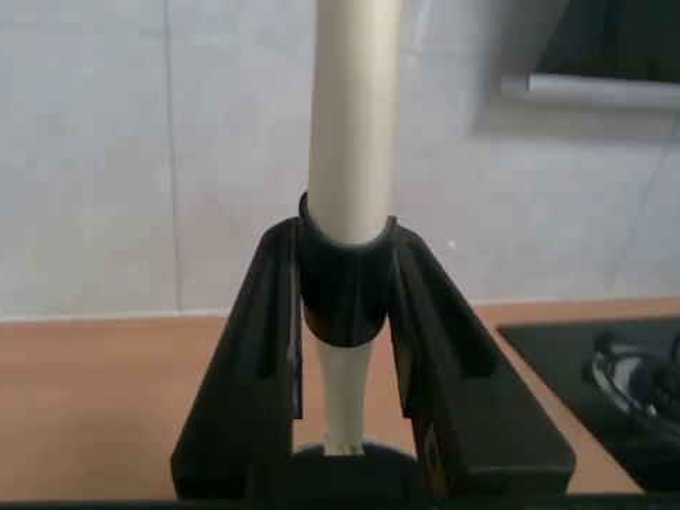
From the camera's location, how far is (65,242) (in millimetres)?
601

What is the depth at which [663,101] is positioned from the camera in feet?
2.007

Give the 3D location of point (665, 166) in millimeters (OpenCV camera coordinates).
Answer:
(541, -148, 800)

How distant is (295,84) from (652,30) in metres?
0.429

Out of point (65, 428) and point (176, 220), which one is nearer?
point (65, 428)

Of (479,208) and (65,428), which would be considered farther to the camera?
(479,208)

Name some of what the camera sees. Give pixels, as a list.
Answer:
- utensil [354, 114]

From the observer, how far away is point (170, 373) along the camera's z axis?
539 mm

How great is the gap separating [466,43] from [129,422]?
626 mm

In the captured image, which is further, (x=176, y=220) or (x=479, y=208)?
(x=479, y=208)

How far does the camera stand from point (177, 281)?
0.675 meters

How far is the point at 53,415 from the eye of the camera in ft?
1.486

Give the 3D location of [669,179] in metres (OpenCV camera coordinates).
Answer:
(0.551, -0.127, 0.805)

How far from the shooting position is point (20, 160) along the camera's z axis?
0.536m

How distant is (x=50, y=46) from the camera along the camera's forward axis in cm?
49.1

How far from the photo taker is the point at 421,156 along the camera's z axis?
0.689m

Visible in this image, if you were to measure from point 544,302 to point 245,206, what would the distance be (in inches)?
22.61

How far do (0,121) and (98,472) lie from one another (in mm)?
417
